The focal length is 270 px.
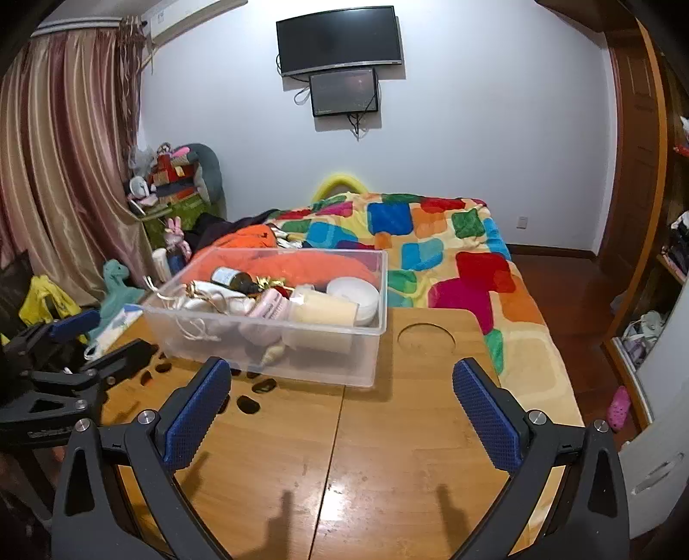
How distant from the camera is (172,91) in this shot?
1.33m

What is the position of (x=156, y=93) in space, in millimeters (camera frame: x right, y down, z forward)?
(-1484, -1565, 1331)

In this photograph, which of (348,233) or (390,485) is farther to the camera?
(348,233)

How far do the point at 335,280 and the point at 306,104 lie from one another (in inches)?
61.86

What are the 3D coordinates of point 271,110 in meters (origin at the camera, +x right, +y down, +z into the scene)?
(-0.448, -1.153, 1.432)

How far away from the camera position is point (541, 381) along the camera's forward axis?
337 millimetres

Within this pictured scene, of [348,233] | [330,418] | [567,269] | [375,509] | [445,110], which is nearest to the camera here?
[375,509]

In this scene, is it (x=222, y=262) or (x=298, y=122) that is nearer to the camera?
(x=222, y=262)

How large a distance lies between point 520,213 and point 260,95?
6.504 ft

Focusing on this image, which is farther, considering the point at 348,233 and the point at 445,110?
the point at 445,110

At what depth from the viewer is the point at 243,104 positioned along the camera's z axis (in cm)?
141.3

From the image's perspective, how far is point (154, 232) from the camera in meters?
1.52

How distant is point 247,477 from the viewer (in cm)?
16.0

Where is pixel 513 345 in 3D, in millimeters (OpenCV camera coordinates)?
(328, 111, 415)

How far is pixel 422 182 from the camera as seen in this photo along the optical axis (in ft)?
5.20

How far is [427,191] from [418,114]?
1.682 feet

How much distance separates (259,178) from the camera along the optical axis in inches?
67.63

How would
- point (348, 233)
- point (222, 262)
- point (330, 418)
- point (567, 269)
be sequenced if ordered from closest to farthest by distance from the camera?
point (330, 418) → point (222, 262) → point (348, 233) → point (567, 269)

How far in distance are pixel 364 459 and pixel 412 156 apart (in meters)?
1.69

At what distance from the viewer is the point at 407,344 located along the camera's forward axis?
293 millimetres

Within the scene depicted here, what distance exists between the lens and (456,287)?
22.02 inches

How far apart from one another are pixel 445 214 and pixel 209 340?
735 millimetres

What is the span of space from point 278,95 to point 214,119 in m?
0.51
